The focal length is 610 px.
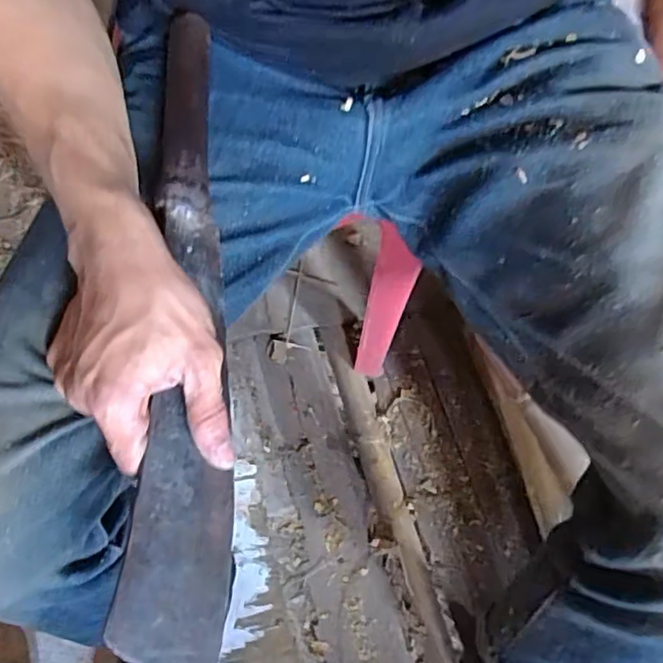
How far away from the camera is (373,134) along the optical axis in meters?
0.47

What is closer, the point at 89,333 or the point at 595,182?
the point at 89,333

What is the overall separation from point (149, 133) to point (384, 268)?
0.37 meters

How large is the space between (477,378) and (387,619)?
0.38 meters

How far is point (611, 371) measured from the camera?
0.44 m

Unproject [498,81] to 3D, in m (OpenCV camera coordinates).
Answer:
(0.108, -0.170, 0.483)

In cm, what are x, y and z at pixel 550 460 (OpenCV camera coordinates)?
(25.8, 16.5, 80.8)

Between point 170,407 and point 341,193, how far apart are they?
0.24 meters

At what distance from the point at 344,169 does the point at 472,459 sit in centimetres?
59.0

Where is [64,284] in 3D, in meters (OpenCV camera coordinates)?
(-0.167, -0.028, 0.357)

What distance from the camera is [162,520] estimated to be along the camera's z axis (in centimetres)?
30.6

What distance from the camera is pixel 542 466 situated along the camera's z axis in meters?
0.84

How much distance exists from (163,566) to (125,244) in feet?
0.57

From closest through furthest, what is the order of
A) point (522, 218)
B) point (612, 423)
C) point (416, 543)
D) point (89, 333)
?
1. point (89, 333)
2. point (612, 423)
3. point (522, 218)
4. point (416, 543)

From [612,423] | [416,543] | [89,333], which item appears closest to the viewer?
[89,333]

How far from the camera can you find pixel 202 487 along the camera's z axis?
33.1cm

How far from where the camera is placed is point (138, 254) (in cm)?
31.6

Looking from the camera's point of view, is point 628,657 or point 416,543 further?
point 416,543

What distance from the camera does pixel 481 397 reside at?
0.97 m

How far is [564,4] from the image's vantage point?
0.49 m

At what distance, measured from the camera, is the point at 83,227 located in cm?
32.8

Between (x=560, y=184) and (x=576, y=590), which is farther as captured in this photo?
(x=576, y=590)

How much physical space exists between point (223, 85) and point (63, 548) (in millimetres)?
339
